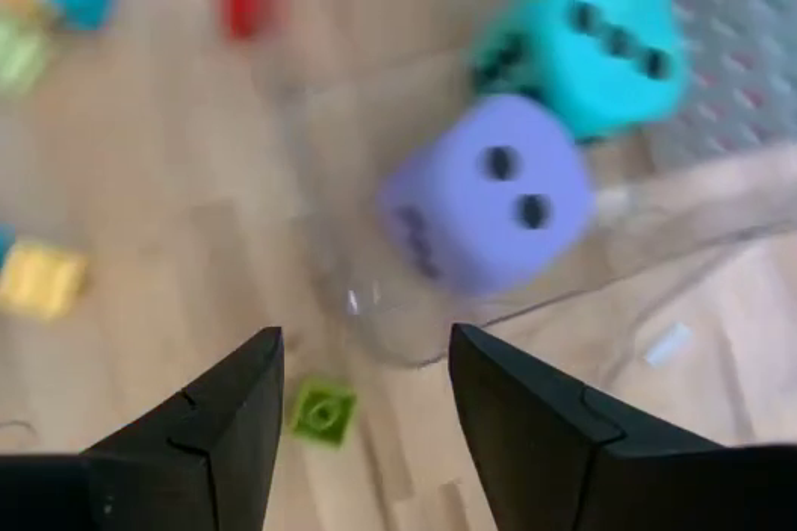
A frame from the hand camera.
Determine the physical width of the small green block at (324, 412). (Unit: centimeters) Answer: About 3.1cm
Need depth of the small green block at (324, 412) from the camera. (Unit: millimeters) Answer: About 275mm
